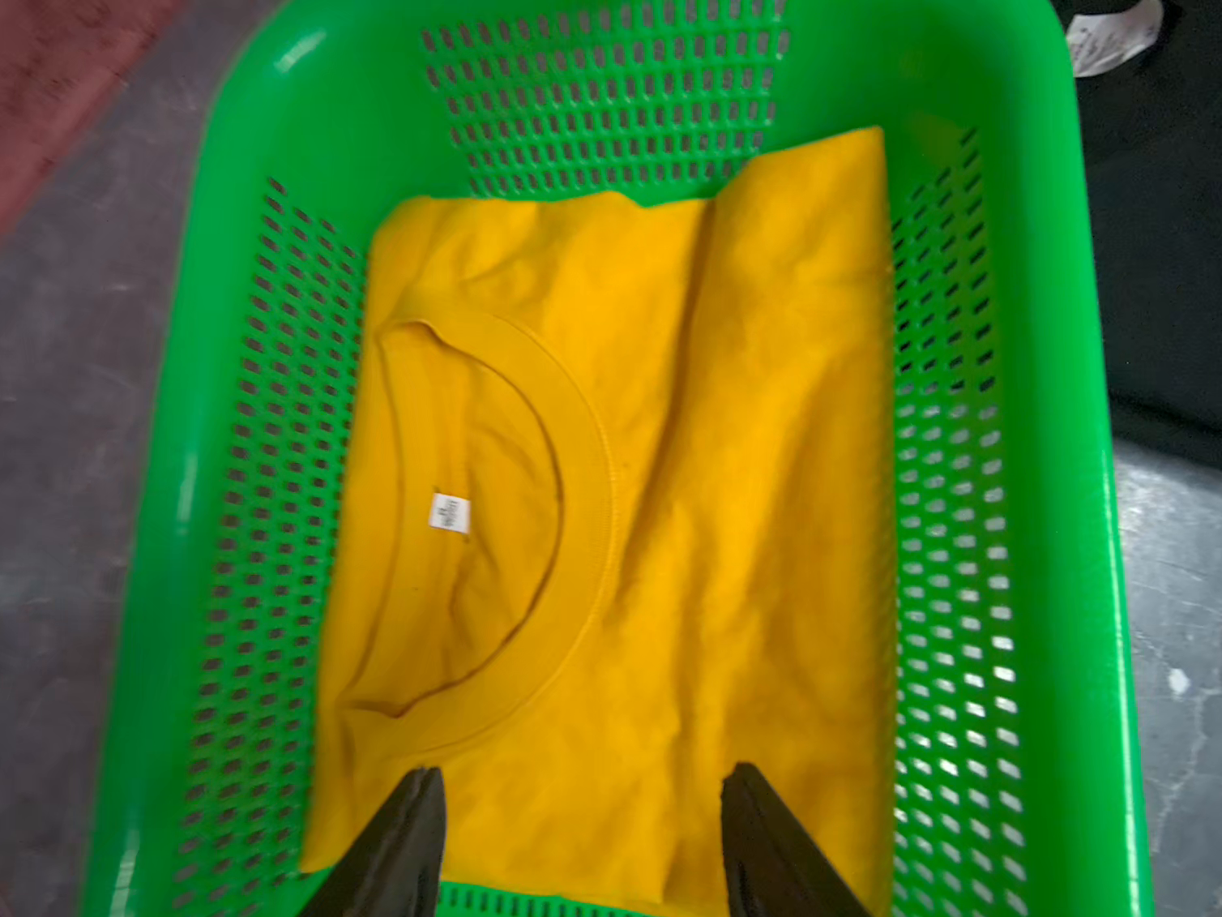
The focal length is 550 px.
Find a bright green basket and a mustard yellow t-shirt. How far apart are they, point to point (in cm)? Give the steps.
Bright green basket: pixel (378, 103), depth: about 22.3 cm
Mustard yellow t-shirt: pixel (626, 370), depth: about 23.4 cm
Difference across the image: about 14.3 cm
Depth difference = 23.4 - 22.3 = 1.1 cm
Straight-line distance = sqrt(difference across the image^2 + depth difference^2) = sqrt(14.3^2 + 1.1^2) = 14.3 cm
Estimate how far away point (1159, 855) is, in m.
0.20
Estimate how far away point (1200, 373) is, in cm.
20.0
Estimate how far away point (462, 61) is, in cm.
21.3
